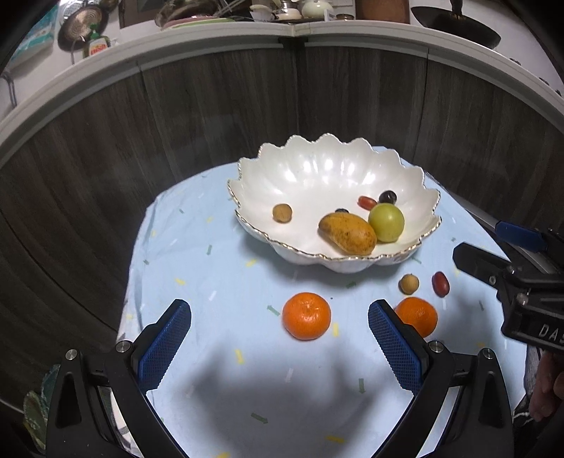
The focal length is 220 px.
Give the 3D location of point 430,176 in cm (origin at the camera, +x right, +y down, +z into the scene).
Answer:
(32.7, -13.6, 37.3)

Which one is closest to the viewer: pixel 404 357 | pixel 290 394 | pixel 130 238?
pixel 404 357

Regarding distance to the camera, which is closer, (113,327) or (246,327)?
(246,327)

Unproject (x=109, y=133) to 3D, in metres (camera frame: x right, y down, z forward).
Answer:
(-0.323, -0.201, 0.280)

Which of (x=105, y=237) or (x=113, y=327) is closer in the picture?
(x=105, y=237)

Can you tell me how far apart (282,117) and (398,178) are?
432 millimetres

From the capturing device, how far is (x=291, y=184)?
35.2 cm

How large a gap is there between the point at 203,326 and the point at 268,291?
0.081m

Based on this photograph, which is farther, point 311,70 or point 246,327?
point 311,70

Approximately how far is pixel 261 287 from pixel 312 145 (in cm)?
26.7

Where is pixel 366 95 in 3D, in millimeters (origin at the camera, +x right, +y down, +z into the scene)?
(222, -366, 429)

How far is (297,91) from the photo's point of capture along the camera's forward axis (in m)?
0.564

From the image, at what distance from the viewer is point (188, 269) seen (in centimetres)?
25.6

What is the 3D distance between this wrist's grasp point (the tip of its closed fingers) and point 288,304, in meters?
0.064

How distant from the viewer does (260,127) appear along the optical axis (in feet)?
1.805

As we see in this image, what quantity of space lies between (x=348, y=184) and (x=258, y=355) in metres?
0.300

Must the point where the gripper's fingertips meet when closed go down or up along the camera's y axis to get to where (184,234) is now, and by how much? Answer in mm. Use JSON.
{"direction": "up", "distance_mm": 41}

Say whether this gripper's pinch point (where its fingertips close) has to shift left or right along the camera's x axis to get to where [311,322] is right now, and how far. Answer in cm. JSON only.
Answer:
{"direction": "right", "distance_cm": 2.8}

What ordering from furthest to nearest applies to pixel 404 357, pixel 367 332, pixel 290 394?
1. pixel 367 332
2. pixel 290 394
3. pixel 404 357

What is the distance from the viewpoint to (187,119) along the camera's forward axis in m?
0.391

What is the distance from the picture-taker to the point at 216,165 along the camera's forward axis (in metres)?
0.515

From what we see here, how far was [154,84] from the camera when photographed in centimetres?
29.2

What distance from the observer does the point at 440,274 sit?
8.12 inches

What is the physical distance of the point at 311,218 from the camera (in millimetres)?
302

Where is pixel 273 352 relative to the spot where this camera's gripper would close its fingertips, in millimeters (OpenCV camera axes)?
(-5, 72, 54)

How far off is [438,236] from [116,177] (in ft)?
1.932

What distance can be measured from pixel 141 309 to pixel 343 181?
1.191ft
